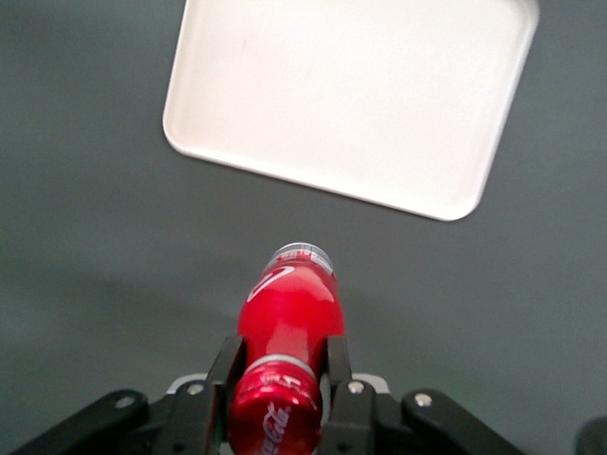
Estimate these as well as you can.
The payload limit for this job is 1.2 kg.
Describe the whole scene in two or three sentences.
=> A black gripper at the bottom of the photo has a shiny red Coca-Cola bottle between its fingers. Beyond it, a pale pinkish-white tray with rounded corners lies on a plain dark grey surface. The visible part of the tray is empty.
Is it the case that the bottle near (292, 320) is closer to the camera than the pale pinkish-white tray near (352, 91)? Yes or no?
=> Yes
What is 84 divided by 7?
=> 12
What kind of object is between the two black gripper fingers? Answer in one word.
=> Bottle
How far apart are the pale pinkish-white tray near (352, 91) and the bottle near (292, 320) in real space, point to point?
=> 35.5 cm
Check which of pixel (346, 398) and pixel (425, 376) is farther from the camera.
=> Pixel (425, 376)
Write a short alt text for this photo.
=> A red Coca-Cola bottle between black gripper fingers, near an empty pale tray on a grey surface.
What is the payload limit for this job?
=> 1.2 kg
